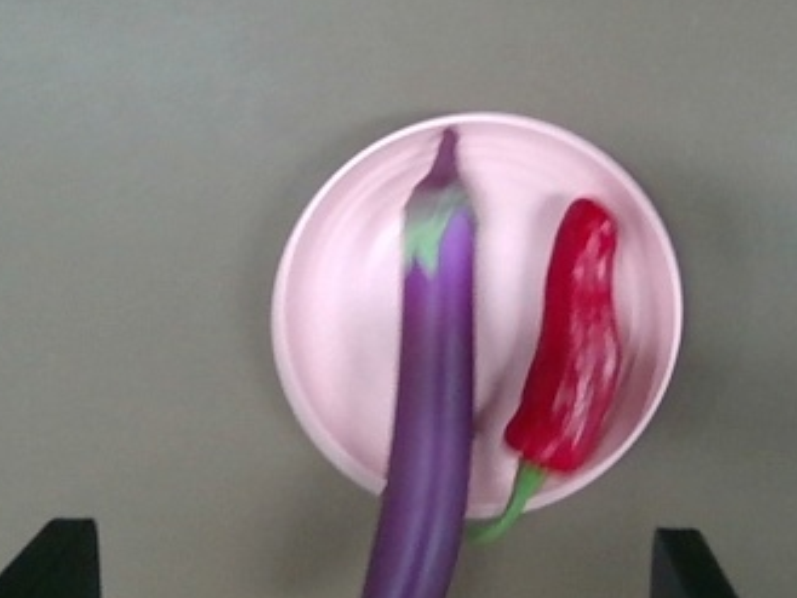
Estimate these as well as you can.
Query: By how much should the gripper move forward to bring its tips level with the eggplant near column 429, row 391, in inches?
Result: 10.8 inches
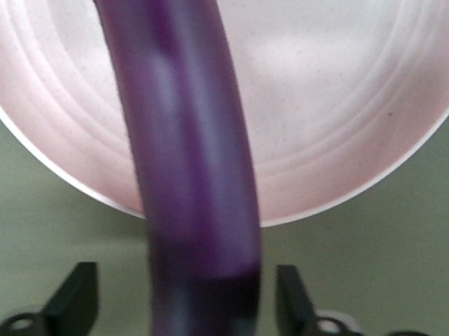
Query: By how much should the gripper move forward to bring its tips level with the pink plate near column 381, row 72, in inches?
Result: 0.8 inches
